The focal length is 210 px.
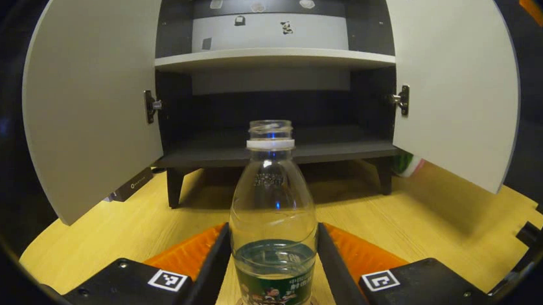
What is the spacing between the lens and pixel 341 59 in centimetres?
33.7

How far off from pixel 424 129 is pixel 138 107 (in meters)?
0.464

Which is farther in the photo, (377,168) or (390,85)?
(377,168)

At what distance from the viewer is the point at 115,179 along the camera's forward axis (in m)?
0.213

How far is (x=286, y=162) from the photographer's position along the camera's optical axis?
0.411 ft

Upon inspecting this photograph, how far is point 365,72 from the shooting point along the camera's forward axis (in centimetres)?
45.9

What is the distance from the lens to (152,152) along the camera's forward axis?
0.320 m

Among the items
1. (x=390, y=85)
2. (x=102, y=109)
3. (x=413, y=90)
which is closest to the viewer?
(x=102, y=109)

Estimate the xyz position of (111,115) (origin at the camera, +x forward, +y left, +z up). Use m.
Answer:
(0.204, 0.205, 0.049)

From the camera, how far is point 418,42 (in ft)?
0.766

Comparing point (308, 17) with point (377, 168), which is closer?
point (377, 168)

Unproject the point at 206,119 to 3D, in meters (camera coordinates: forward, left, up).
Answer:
(0.585, 0.193, 0.109)

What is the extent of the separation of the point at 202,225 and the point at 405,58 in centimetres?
52.8

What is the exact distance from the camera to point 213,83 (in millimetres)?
549

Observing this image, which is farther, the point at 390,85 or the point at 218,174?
the point at 218,174

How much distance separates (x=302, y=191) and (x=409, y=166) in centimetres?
47.5

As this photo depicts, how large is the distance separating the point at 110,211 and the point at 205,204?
252 millimetres

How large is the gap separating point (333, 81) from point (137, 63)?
1.726 ft

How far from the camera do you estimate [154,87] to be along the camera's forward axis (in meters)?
0.313

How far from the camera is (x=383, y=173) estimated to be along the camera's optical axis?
1.346 feet

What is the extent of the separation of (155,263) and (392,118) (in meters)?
0.441

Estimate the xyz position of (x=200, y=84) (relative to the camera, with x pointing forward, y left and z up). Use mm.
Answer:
(545, 207, 221)

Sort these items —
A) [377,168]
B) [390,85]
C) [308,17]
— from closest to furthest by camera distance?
[390,85], [377,168], [308,17]
